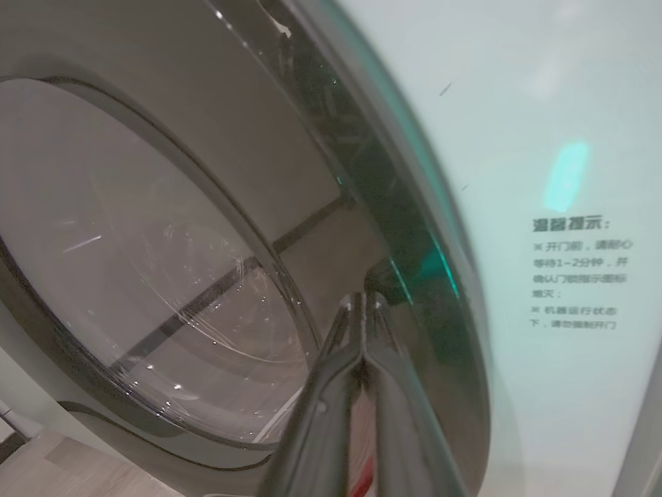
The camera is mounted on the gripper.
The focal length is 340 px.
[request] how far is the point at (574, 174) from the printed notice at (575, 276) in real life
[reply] Around 4.1 cm, point to point.
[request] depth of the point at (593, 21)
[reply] Maybe 9.1 cm.
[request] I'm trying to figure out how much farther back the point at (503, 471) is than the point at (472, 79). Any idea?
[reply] Estimated 8.5 cm.
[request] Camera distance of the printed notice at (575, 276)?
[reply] About 12.4 cm.
